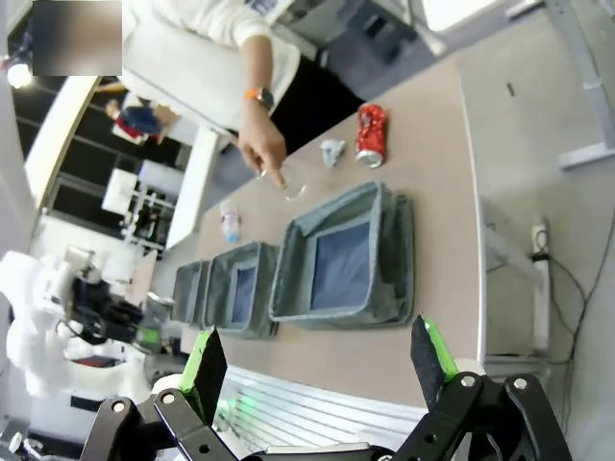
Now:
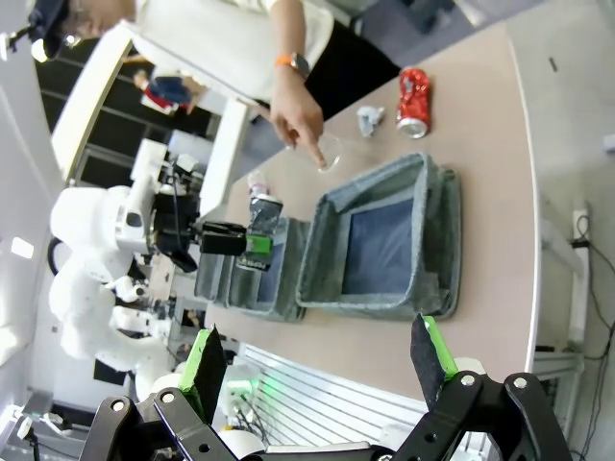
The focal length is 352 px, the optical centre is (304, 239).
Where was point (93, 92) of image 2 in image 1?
[65, 121]
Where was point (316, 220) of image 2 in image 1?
[285, 244]
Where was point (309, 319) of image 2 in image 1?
[281, 334]
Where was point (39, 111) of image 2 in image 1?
[14, 137]
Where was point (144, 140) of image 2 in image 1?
[115, 170]
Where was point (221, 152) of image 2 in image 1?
[192, 181]
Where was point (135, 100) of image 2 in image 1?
[106, 129]
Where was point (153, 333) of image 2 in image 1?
[128, 360]
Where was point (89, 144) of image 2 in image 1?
[61, 173]
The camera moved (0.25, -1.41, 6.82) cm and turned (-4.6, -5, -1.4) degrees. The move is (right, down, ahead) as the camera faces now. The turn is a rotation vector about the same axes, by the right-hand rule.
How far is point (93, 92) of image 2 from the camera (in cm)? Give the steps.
Same point in image 1: (65, 121)
Lens distortion: too large to triangulate
Depth by eye ≈ 478.3 cm
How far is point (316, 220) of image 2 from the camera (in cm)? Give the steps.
Same point in image 1: (285, 244)
Lens distortion: small
Without the rotation = (285, 244) rotated by (4.6, 5, 1.4) degrees = (316, 216)
Disparity in y = 216 - 220 = -4 px, too small to triangulate
Depth by eye ≈ 66.7 cm
